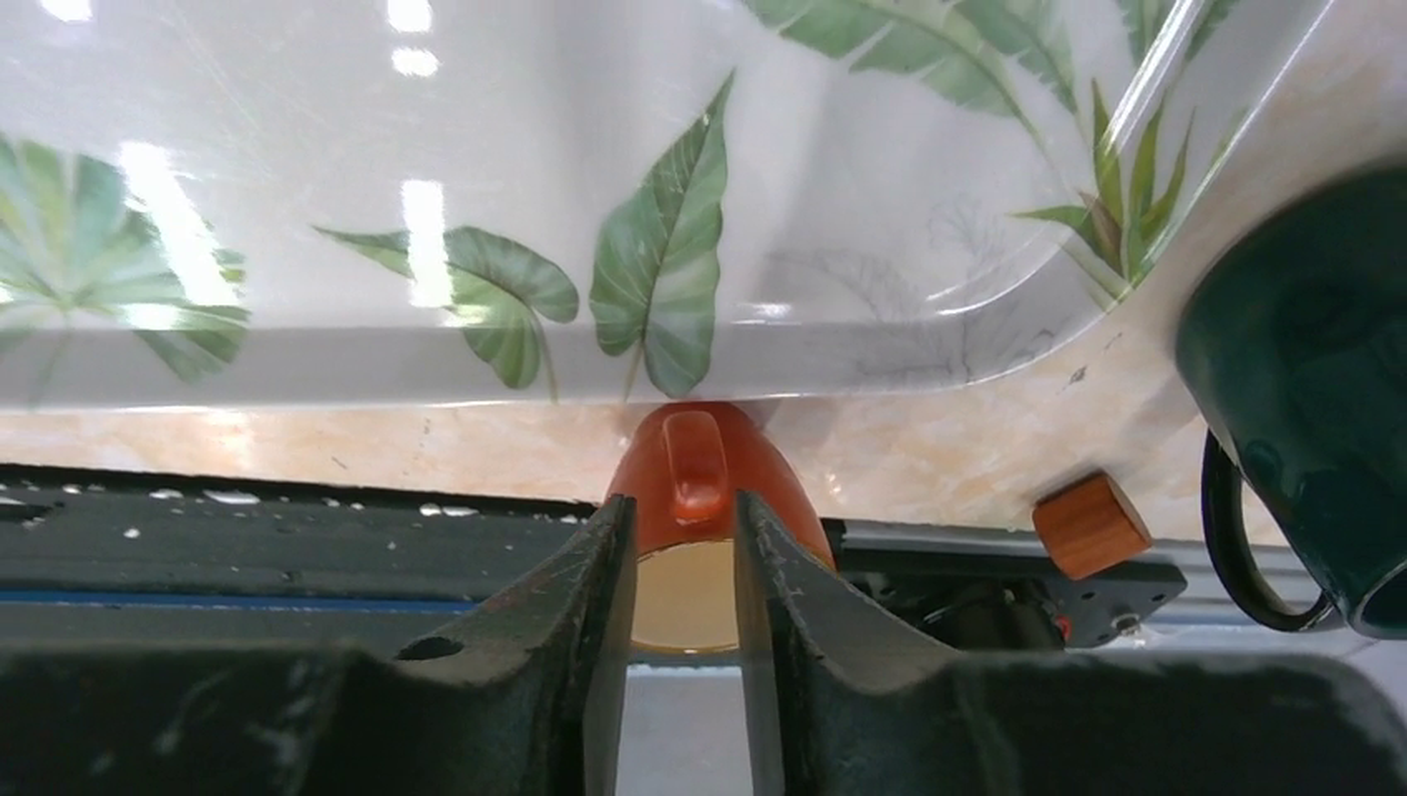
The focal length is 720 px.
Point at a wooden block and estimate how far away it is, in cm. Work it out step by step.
Pixel: (1092, 529)
Endpoints: (1047, 548), (1131, 506)
Size in pixels = sqrt((1131 - 1047)**2 + (548 - 506)**2) = 94 px
Actual size ~ 3.2 cm
Depth = focal length * actual size / size in pixels = 720 * 3.2 / 94 = 24.5 cm
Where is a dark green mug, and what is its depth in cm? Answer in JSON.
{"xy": [1291, 332], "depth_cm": 17.0}
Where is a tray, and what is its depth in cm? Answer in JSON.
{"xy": [402, 199], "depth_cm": 14.6}
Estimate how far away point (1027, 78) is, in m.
0.142
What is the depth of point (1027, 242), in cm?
17.4
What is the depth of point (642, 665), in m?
0.342
